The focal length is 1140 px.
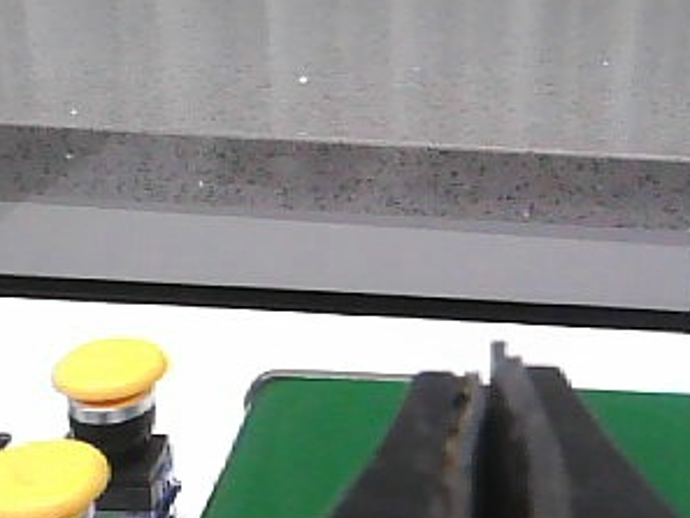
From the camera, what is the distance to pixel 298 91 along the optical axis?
2.125 ft

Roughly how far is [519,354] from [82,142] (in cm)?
24.5

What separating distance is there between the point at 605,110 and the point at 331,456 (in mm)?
325

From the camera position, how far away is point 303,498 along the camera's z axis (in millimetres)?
346

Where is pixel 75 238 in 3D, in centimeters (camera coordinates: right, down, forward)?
(-14.1, -1.2, 62.7)

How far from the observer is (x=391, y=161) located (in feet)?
1.876

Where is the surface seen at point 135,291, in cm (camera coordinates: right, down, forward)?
(-11.1, 1.7, 63.3)

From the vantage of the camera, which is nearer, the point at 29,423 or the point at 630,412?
the point at 630,412

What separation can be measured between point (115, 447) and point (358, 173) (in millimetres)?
216

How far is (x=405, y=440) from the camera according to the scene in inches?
4.21

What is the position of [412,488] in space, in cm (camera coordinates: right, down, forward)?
(0.6, 1.9, 9.6)

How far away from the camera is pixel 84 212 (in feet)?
2.028

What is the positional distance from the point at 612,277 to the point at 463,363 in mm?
95

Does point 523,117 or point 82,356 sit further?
point 523,117

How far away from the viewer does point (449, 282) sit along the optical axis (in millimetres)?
602

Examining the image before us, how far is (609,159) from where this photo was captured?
551 millimetres

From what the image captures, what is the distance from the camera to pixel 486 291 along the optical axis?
1.974 ft

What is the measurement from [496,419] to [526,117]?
50.2 centimetres

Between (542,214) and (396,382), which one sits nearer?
(396,382)

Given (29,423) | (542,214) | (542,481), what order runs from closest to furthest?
(542,481) → (29,423) → (542,214)

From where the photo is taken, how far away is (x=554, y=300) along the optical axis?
598 mm

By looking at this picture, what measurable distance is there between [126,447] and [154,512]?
0.086 feet

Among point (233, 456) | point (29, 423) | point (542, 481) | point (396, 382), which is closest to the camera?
point (542, 481)
